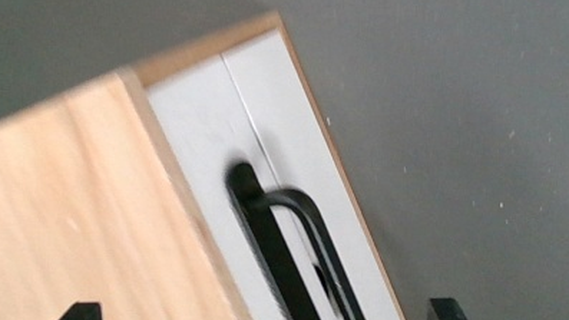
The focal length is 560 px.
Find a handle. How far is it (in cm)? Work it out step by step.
Location: (255, 203)
Edge pixels: (292, 315), (350, 287)
Span in pixels = sqrt((350 - 292)^2 + (315 - 287)^2) = 64 px
True span ≈ 3.6 cm
Depth = focal length * true span / span in pixels = 560 * 3.6 / 64 = 31.5 cm
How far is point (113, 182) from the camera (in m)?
0.250
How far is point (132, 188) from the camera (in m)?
0.248
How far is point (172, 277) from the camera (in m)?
0.258
